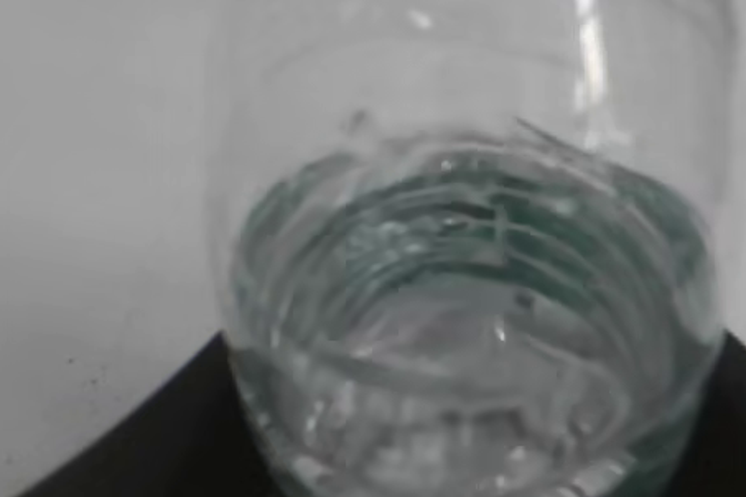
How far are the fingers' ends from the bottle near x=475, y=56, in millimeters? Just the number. 201
